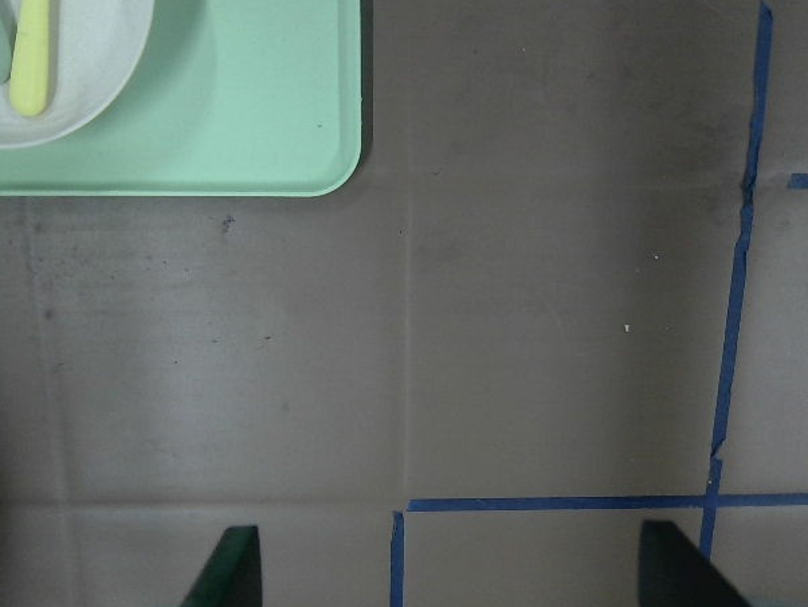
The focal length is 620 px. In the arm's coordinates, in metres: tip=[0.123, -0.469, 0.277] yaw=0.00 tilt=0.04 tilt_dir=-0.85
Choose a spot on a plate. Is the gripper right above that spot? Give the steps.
Plate: at (99, 30)
Spot straight below the gripper: (406, 337)
Error right in the image: about -0.190 m
Error up in the image: about 0.204 m
Image right, in the arm's axes = (cos(yaw), sin(yaw)) = (cos(0.00), sin(0.00)) = (1.000, 0.000)
Image up, in the arm's axes = (-sin(yaw), cos(yaw)) = (0.000, 1.000)
Move = error right * image right + error up * image up = -0.190 * (1.000, 0.000) + 0.204 * (0.000, 1.000) = (-0.190, 0.204) m
New position = tip + move = (0.123, -0.469) + (-0.190, 0.204) = (-0.067, -0.265) m
Distance to move = sqrt((-0.190)^2 + 0.204^2) = 0.279 m
Lined up (within 0.02 m)? 0.279 >= 0.02, so no
